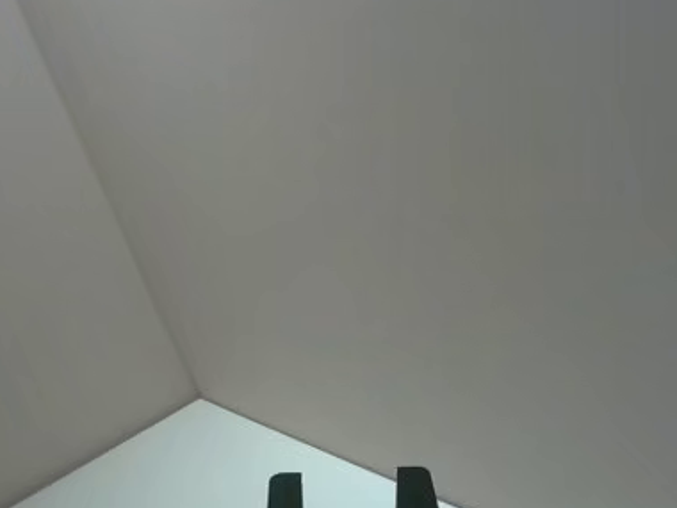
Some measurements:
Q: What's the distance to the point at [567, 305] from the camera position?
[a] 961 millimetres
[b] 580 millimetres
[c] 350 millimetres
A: c
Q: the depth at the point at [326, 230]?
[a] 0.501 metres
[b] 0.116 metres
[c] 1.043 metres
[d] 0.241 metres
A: a
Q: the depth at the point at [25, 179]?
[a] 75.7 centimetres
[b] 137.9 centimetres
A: a
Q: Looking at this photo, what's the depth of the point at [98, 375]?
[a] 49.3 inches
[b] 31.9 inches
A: b
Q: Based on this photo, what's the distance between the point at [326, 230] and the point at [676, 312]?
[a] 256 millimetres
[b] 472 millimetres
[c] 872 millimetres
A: a
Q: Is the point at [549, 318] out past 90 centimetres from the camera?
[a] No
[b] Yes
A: a
